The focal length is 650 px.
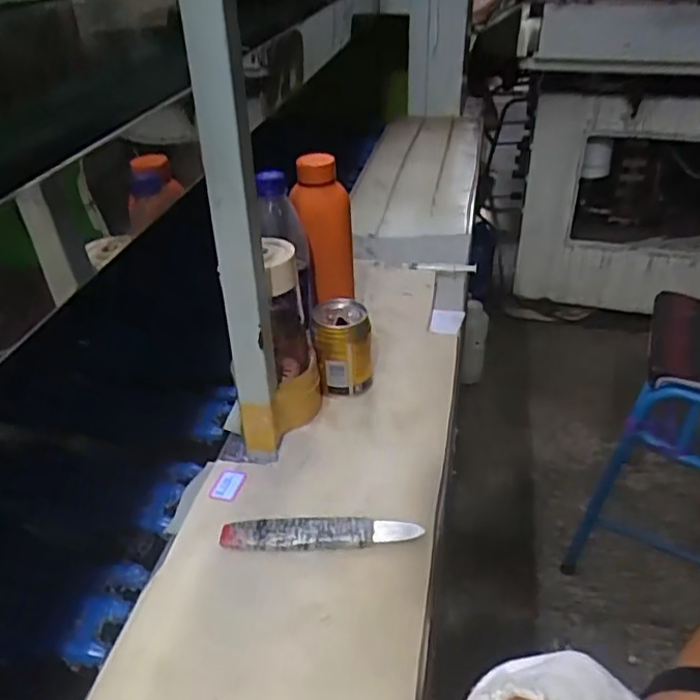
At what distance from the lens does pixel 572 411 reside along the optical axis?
75.33 inches

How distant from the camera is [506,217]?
9.271 feet

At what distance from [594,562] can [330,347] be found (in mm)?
983

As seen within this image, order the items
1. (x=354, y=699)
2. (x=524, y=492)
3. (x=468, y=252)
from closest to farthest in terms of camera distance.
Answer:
(x=354, y=699) → (x=468, y=252) → (x=524, y=492)

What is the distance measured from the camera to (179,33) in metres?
0.435

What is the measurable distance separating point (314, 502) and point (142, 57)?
388 millimetres

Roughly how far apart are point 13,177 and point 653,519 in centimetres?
141.5

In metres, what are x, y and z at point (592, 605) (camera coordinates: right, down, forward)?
(0.476, 0.500, 1.290)

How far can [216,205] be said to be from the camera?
49.5 cm

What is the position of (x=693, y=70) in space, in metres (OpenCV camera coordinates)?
(0.794, -0.646, 1.514)

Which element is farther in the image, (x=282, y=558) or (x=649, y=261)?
(x=649, y=261)

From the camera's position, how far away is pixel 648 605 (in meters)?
1.283

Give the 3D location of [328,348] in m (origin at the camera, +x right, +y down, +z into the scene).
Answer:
(-0.022, -0.002, 0.671)

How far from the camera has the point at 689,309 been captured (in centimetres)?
125.0

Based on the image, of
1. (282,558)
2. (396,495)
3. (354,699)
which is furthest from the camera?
(396,495)

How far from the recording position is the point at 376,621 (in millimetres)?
489

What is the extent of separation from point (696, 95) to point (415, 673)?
161.3 cm

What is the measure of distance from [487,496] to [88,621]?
1.135 meters

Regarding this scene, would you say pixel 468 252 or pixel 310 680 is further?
pixel 468 252

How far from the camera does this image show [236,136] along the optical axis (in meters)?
0.462

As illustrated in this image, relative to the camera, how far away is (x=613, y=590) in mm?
1315

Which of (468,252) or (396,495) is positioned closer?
(396,495)

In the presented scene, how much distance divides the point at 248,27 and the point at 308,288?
34.7cm
